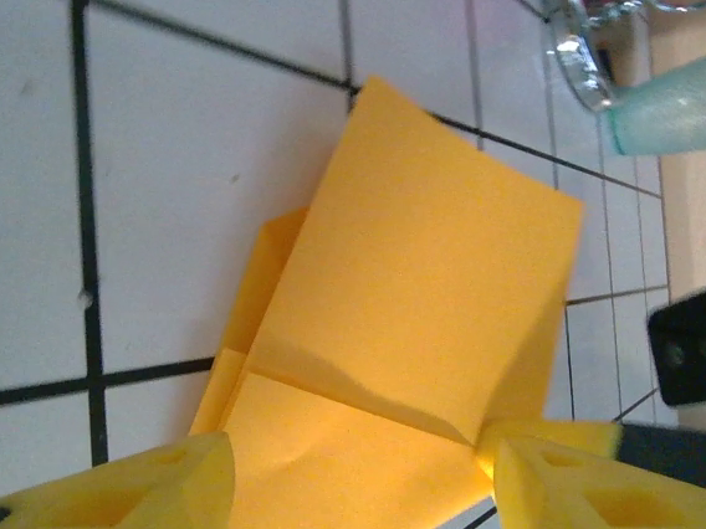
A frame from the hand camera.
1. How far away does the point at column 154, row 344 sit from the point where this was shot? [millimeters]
roughly 135 mm
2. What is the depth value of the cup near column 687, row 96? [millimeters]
roughly 383 mm
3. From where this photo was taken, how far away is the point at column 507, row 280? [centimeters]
roughly 16.8 cm
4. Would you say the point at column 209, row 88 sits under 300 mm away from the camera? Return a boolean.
true
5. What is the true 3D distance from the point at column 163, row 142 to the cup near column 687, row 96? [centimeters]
roughly 41.0 cm
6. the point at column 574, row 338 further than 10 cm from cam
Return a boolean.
true
